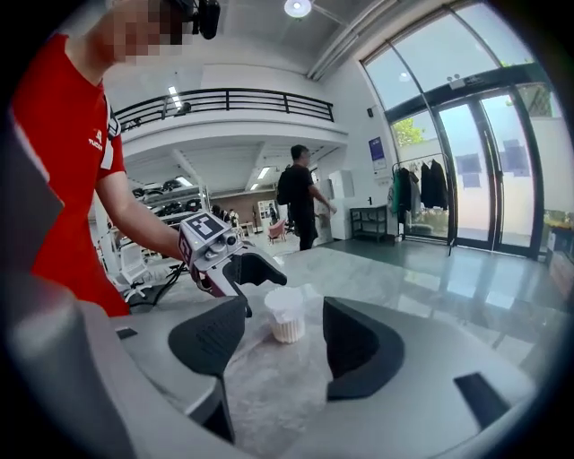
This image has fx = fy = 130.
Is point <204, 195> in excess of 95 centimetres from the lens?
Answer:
yes
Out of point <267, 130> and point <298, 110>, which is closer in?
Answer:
point <267, 130>
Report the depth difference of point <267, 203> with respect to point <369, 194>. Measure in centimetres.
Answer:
224 centimetres
